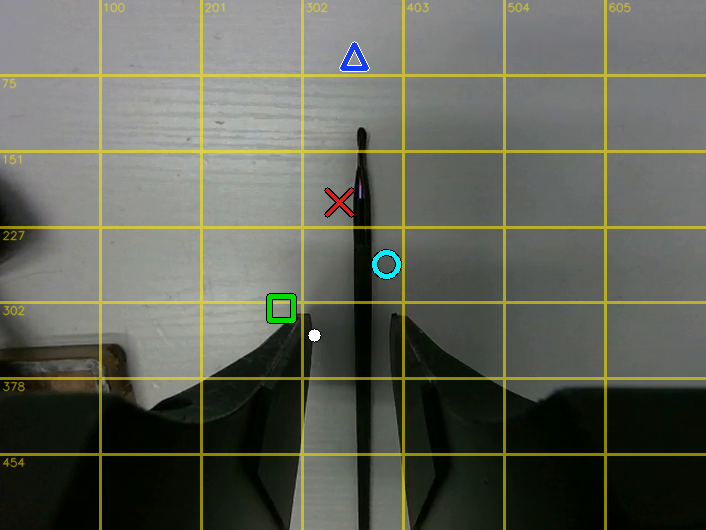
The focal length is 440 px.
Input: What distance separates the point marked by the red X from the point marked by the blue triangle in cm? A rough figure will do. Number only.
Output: 5
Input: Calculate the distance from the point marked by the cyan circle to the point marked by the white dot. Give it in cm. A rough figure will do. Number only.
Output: 4
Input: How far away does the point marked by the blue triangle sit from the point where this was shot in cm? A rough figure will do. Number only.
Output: 14
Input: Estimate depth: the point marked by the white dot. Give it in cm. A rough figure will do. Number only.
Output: 16
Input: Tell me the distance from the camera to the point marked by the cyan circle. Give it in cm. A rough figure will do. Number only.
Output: 15
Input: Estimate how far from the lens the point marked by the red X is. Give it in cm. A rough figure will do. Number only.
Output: 15
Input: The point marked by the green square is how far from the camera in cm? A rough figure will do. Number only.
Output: 16
